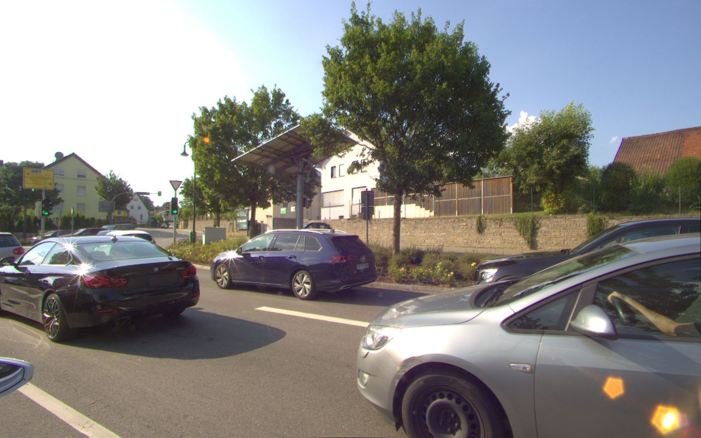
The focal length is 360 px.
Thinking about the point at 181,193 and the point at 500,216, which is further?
the point at 181,193

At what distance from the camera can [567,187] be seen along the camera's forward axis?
73.3 ft

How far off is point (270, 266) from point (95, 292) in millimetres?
3849

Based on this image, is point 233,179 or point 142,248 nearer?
point 142,248

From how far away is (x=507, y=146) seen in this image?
35.0 feet

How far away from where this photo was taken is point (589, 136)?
70.6 ft

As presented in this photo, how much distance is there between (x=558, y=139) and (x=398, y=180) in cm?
1491

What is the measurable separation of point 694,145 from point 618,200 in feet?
69.7

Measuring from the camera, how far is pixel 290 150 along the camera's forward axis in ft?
49.0

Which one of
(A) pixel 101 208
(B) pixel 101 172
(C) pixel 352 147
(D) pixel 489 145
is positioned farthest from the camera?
(B) pixel 101 172

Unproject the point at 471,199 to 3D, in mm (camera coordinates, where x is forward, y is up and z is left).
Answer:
(26420, 1852, -8850)

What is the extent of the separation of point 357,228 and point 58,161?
181 ft

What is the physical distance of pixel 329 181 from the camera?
4336cm

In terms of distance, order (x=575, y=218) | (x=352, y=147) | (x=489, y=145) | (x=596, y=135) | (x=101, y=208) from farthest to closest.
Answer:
(x=101, y=208)
(x=596, y=135)
(x=575, y=218)
(x=352, y=147)
(x=489, y=145)

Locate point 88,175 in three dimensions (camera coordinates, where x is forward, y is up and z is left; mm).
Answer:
(60537, 8207, 44318)

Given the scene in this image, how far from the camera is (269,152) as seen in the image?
14446 mm

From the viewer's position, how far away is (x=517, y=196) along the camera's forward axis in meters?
27.6

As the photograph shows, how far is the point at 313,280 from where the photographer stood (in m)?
7.41

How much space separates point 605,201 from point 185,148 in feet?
80.9

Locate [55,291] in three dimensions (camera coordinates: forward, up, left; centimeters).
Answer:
(507, -90, 418)

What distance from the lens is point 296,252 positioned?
776 cm

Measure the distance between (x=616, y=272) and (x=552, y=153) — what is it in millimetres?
23104

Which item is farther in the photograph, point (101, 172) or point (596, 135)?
point (101, 172)
